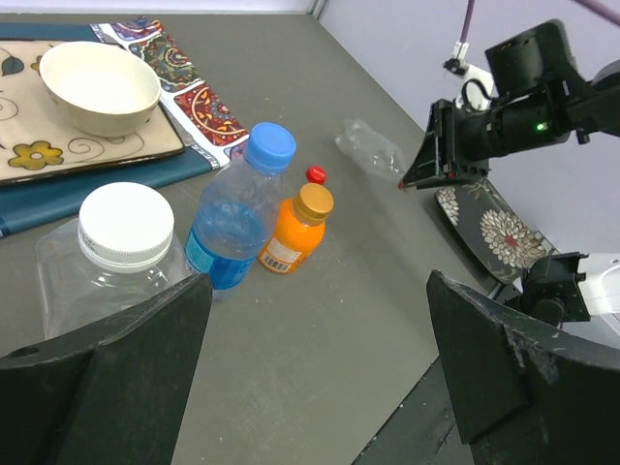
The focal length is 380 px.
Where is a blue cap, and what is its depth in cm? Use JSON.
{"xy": [272, 145], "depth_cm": 24.8}
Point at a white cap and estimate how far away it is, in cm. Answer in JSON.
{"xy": [126, 232], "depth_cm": 16.5}
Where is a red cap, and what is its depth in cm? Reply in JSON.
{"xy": [315, 174], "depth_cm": 57.2}
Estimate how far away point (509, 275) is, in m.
0.635
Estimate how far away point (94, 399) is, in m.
0.075
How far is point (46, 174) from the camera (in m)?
0.380
